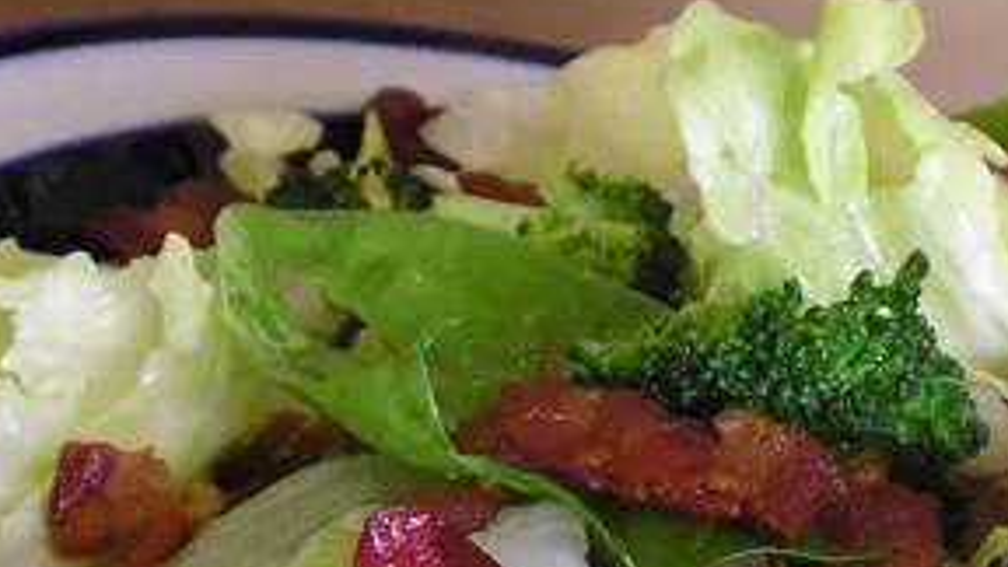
[request] How do the surface at (435, 120) and the bacon bit located at (712, 470) compare, which is closer to the camera?
[reply] The bacon bit located at (712, 470)
[request] quick q: the broccoli floret located at (810, 369) under 0.2 m from the cam? Write 1 for yes and 0 for no.
[reply] 0
[request] How far is the surface at (712, 523) from me, looking through this camera?
[reply] 0.336 m
[request] i need the depth for the surface at (57, 565)
[reply] 0.349 m
[request] What's the range from the camera to the surface at (817, 477)?
[reply] 0.342 m
[request] Determine the distance from the bacon bit located at (712, 470) to the broccoli floret located at (810, 369).
[reply] 0.014 m
